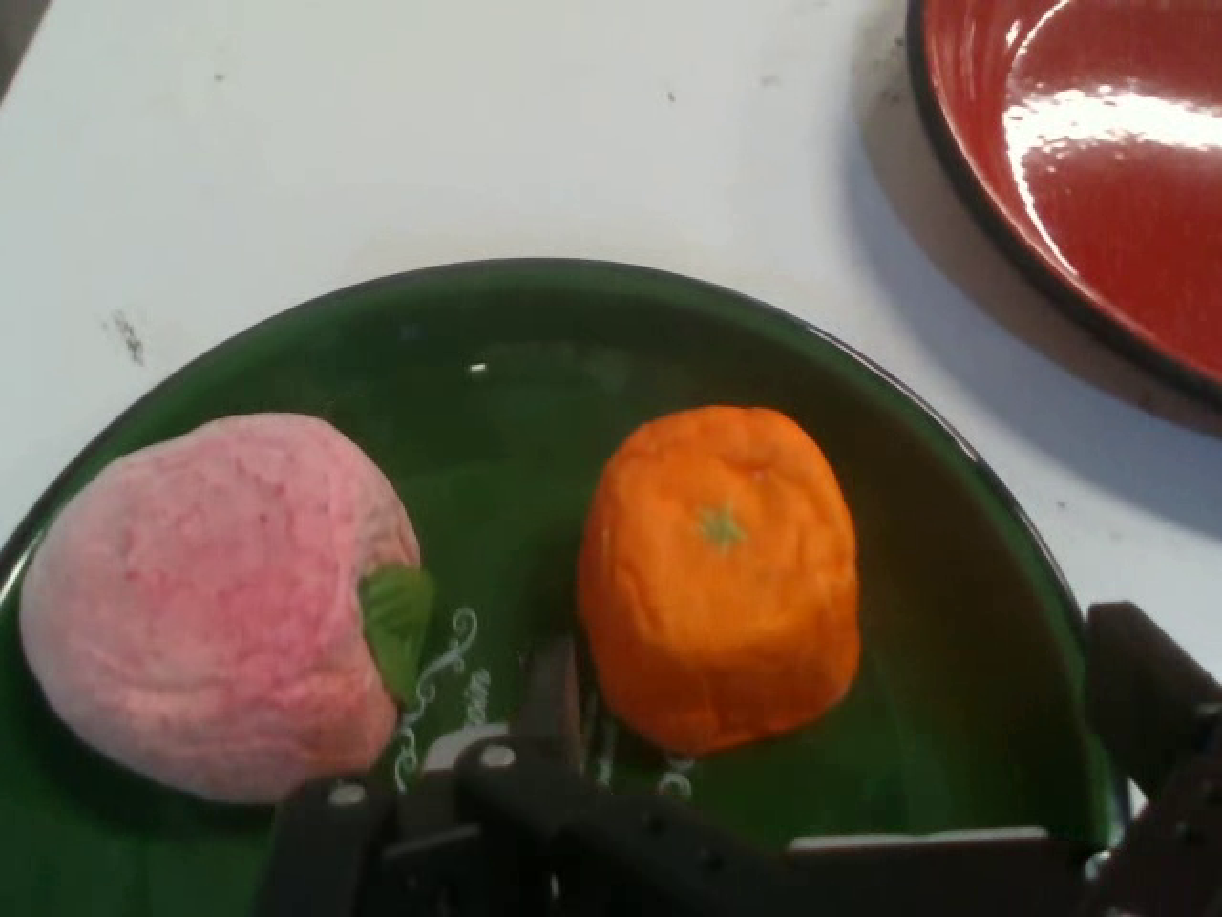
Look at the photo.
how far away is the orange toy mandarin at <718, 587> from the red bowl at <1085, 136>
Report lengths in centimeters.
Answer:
roughly 19.8 cm
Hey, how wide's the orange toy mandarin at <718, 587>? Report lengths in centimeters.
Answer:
Somewhere near 5.5 cm.
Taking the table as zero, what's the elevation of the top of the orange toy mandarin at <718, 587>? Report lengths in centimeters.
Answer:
Its top is 4.9 cm up.
